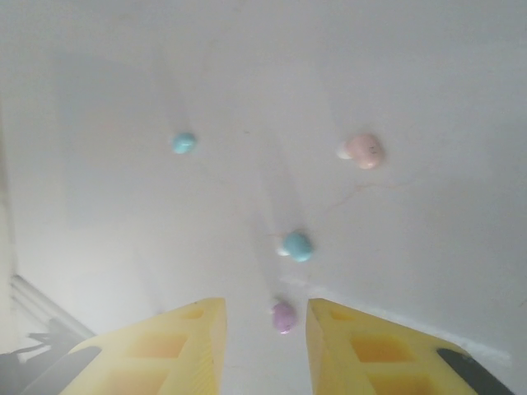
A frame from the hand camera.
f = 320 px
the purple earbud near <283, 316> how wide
2.2 cm
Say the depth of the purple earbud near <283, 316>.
24.8 cm
